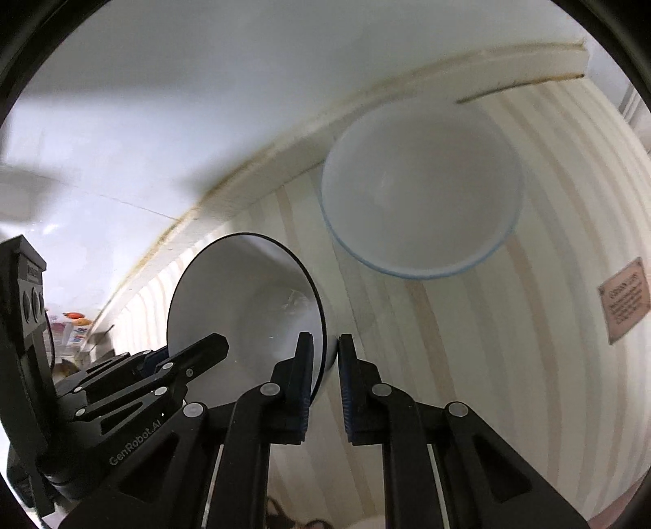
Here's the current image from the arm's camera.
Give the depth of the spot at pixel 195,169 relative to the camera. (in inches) around 7.6 in
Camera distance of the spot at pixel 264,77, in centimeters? around 13.1 cm
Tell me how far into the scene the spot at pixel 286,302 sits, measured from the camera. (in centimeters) around 16.9 cm
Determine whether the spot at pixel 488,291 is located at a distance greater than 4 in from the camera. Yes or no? yes
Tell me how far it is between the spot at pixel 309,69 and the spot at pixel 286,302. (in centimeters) around 17.0 cm
